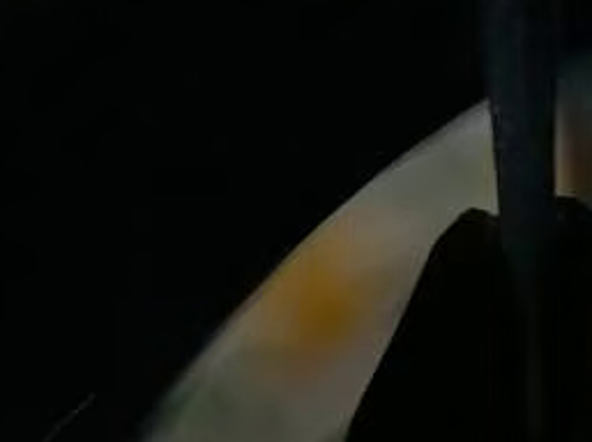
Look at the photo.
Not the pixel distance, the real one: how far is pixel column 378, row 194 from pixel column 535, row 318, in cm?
5.9 centimeters
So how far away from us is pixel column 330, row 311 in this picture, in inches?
5.5 inches
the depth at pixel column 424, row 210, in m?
0.140 meters
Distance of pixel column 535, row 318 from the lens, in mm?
85 millimeters
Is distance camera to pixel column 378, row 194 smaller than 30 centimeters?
yes
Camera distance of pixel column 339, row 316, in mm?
139 millimeters
